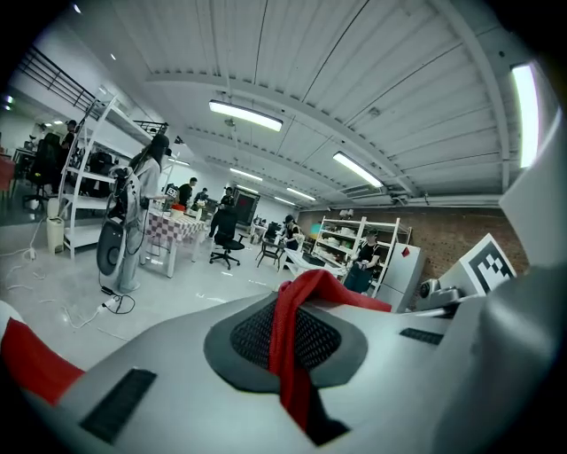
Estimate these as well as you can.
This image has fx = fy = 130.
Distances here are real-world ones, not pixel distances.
Measured point to point, the point at <330, 175> and the point at <265, 267> are 2.96 m apart.
The picture puts the point at <384, 197> at a depth of 2.63 m.
Seen from the camera, the point at <194, 281> lies at a depth of 1.61 m.
The point at <210, 176> has a depth from the camera of 4.68 m.
Seen from the camera, of the point at <374, 159> and the point at <301, 195> the further one is the point at <301, 195>.
From the viewpoint of this photo, the point at <265, 267> is 3.19 m away.
The point at <330, 175> is at a depth of 3.34 m.
